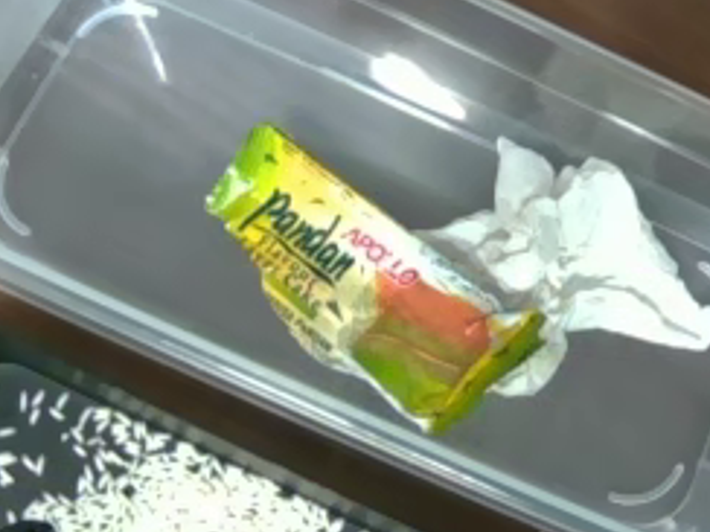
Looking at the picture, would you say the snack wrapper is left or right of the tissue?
left
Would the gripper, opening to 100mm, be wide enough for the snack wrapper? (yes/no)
yes
